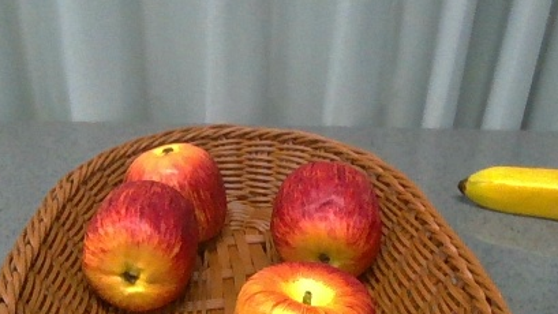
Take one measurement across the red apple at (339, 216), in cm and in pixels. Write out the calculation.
True size ≈ 6.5 cm
Endpoints: (275, 203), (380, 225)
Apparent size = sqrt((380 - 275)^2 + (225 - 203)^2) = 107 px
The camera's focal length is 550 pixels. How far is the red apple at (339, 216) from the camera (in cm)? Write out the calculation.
Depth = focal length * true size / apparent size = 550 * 6.5 / 107 = 33.4 cm
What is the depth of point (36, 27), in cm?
63.4
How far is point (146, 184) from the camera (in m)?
0.321
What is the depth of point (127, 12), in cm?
61.5
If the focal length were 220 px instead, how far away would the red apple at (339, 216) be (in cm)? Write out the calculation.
Depth = focal length * true size / apparent size = 220 * 6.5 / 107 = 13.4 cm
